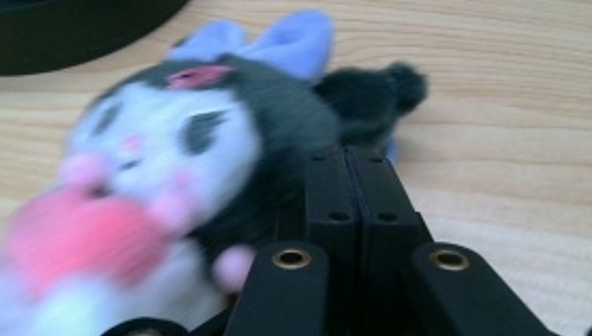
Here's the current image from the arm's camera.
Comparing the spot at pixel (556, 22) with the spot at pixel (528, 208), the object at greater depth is the spot at pixel (556, 22).
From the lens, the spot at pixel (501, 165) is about 15.3 cm away.
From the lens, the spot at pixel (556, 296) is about 12.6 cm away.
